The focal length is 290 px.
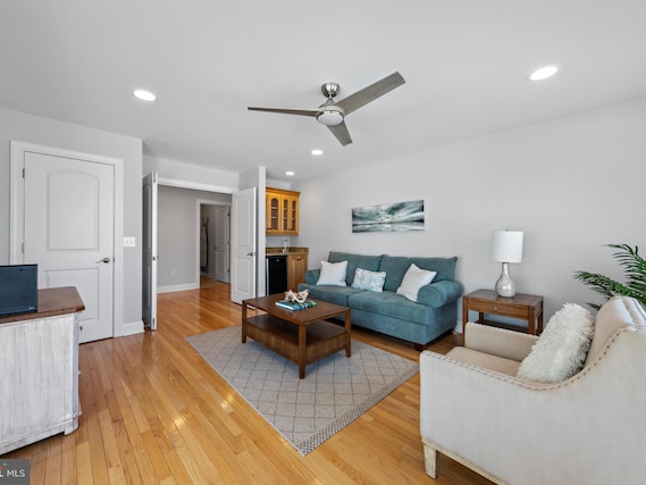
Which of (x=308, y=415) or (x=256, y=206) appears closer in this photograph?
(x=308, y=415)

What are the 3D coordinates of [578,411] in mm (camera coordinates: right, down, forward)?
(899, 597, 1040)

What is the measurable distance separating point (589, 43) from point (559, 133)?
4.23 feet

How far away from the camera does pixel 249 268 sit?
4588 mm

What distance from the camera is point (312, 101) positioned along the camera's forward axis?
242 centimetres

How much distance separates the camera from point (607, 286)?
238 centimetres

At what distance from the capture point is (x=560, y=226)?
9.35ft

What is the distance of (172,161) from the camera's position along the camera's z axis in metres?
4.21

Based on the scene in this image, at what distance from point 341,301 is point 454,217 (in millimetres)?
1749

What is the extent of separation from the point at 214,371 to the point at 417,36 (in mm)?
2827

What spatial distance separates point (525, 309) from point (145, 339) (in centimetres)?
384

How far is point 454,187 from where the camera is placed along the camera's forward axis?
358 cm

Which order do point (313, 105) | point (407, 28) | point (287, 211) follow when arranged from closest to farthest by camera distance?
point (407, 28) < point (313, 105) < point (287, 211)

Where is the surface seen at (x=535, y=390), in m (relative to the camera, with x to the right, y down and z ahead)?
(0.81, 0.57, 1.13)

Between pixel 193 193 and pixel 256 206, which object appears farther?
pixel 193 193

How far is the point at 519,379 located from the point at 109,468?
196cm

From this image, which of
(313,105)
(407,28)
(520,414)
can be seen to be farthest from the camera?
(313,105)

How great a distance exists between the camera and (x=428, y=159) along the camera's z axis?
3.80 m

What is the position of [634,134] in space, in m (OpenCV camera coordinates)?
(2.61, -0.91, 2.50)

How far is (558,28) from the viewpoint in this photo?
5.34 ft

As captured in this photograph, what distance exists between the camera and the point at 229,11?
1468mm

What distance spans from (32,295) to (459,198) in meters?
3.91

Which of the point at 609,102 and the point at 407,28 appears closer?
the point at 407,28
